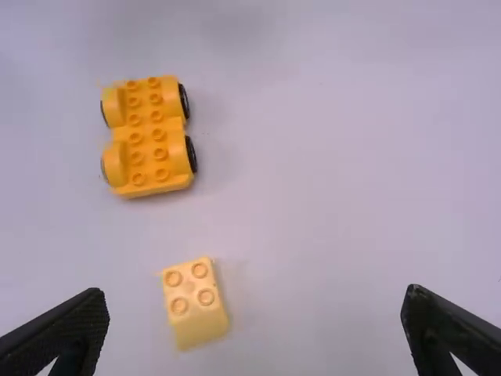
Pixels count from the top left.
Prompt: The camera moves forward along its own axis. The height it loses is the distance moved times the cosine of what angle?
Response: 23°

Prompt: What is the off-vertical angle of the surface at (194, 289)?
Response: 81°

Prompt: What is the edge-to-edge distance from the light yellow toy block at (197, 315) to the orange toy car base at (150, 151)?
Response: 51 mm

